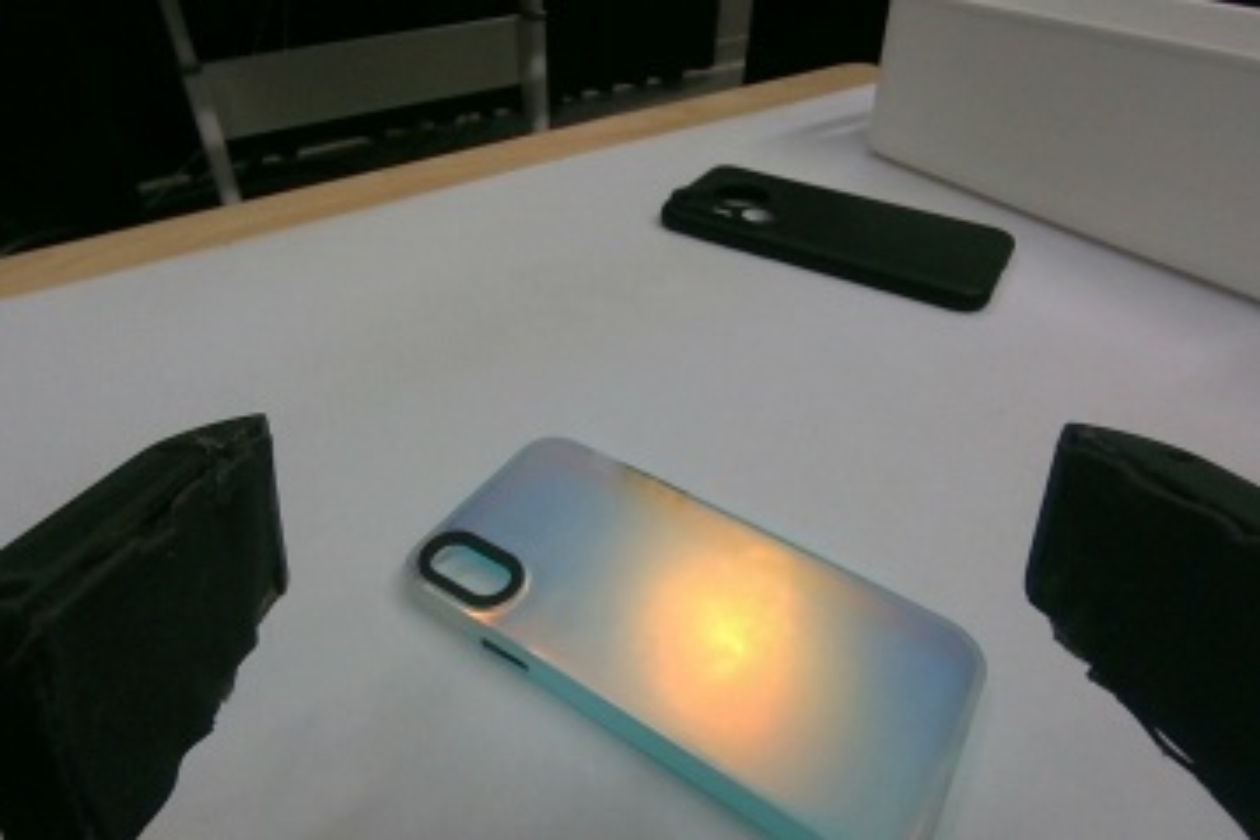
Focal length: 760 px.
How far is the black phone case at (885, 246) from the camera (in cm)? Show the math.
True size ≈ 15.9 cm
Opposite edges: (674, 193), (1000, 275)
Size in pixels = sqrt((1000 - 674)^2 + (275 - 193)^2) = 336 px
Distance = focal length * true size / size in pixels = 760 * 15.9 / 336 = 36.0 cm
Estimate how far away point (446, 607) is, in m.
0.20
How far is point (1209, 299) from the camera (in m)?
0.34
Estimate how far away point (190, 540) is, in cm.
7.1
